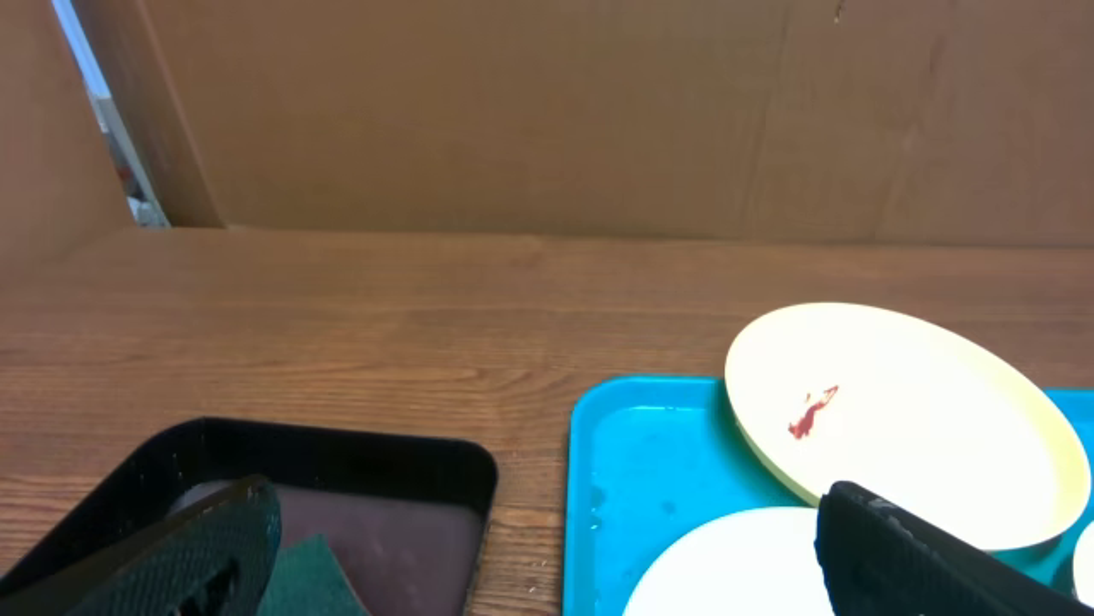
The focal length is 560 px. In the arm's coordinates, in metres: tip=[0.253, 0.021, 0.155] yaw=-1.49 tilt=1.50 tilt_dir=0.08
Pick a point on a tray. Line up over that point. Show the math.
Tray: pixel (667, 471)
Where the gripper would land: below the image
Offset right in the image ≈ 0.070 m
Offset up in the image ≈ 0.163 m
Image right, in the arm's axes = (cos(yaw), sin(yaw)) = (cos(-1.49), sin(-1.49)) = (0.081, -0.997)
Image up, in the arm's axes = (-sin(yaw), cos(yaw)) = (0.997, 0.081)
Move = offset right * image right + offset up * image up = 0.070 * (0.081, -0.997) + 0.163 * (0.997, 0.081) = (0.168, -0.057) m
Target = tip + move = (0.253, 0.021) + (0.168, -0.057) = (0.421, -0.036) m
Length of the move = sqrt(0.168^2 + (-0.057)^2) = 0.177 m
Already lined up (within 0.02 m)? 0.177 >= 0.02, so no
